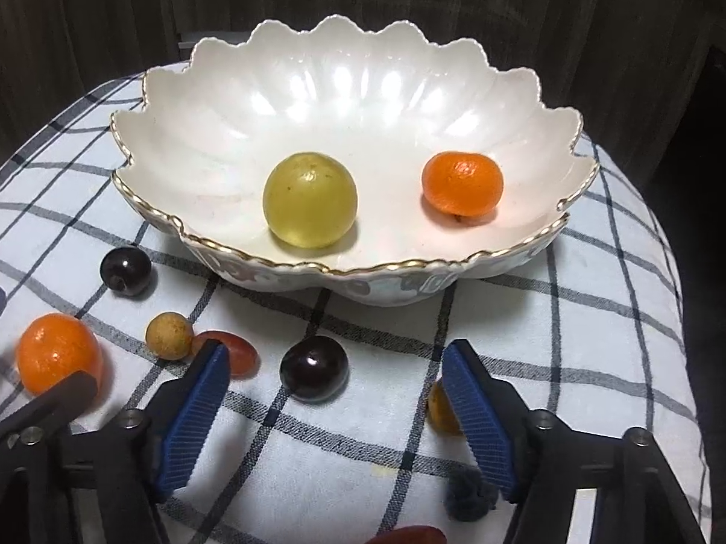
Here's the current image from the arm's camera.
camera to the white scalloped bowl located at (389, 99) distance pls
Answer in millimetres. Return JSON.
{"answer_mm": 298}
need width of the large green grape located at (309, 191)
Answer in millimetres. Return JSON.
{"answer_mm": 46}
Can you tell me which is farther away, the small mandarin located at (459, 183) or the blueberry located at (470, 496)? Return JSON.
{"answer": "small mandarin"}
